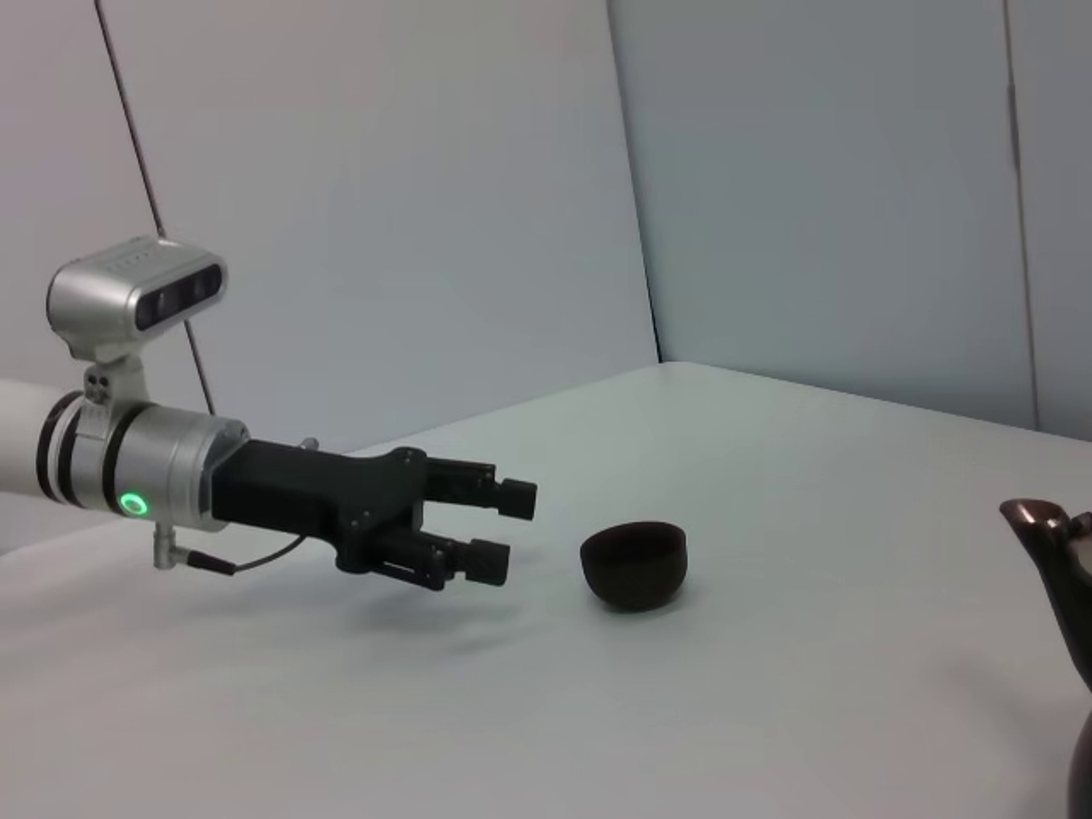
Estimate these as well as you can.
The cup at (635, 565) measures 4.9 cm across.
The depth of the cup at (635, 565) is 46.7 cm.
